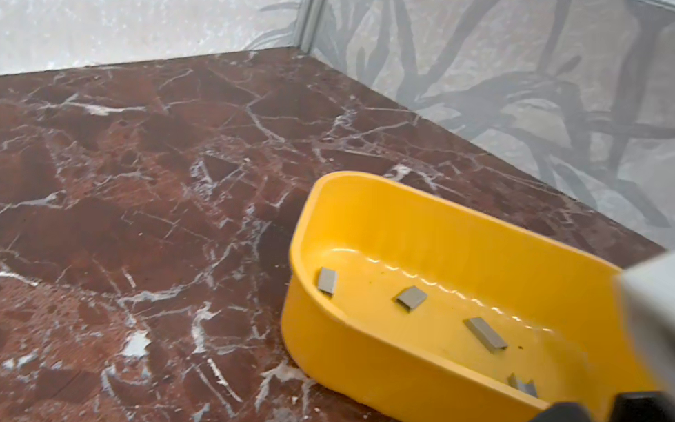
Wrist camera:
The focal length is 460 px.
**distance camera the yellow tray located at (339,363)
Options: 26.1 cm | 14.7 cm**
26.1 cm

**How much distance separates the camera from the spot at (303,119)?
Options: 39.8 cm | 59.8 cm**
59.8 cm

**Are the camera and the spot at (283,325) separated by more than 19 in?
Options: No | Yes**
No

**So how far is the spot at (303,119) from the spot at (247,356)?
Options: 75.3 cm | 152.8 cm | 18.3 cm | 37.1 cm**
37.1 cm

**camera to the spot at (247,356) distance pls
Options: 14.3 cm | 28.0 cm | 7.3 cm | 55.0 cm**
28.0 cm

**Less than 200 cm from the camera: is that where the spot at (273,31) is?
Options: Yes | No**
Yes

